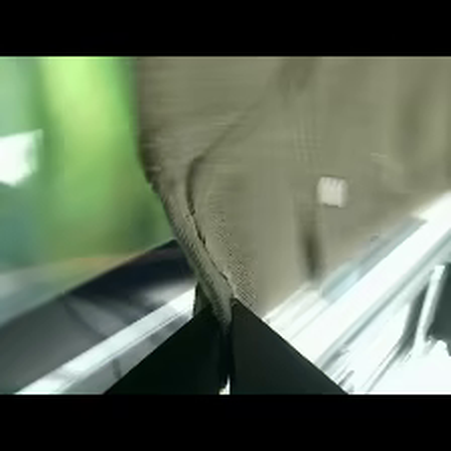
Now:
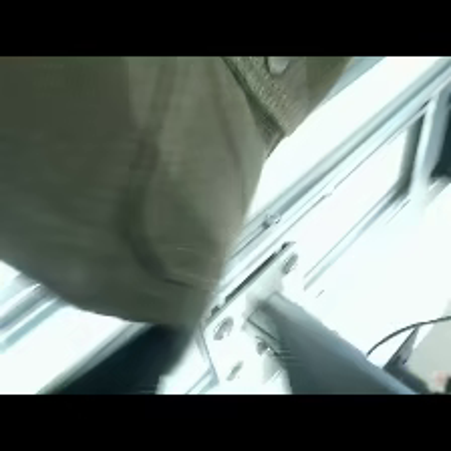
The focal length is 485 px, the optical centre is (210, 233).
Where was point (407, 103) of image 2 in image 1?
[420, 276]
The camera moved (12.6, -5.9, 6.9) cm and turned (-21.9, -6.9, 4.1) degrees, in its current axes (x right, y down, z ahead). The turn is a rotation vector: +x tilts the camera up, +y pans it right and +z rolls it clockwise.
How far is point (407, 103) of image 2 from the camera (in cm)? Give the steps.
In image 1: (420, 276)
Lens distortion: small
With the camera's turn undone = (420, 276) rotated by (21.9, 6.9, -4.1) degrees = (502, 63)
Shift in x = 502 − 407 = 95 px
Pixels from centre = 502 − 210 = 292 px
Depth = (focal length × move right − pixels from centre × move ahead) / shift = (485 × 12.6 − 292 × 6.9) / 95 = (6111 − 2014.8) / 95 = 4096.2 / 95 = 43.1 cm
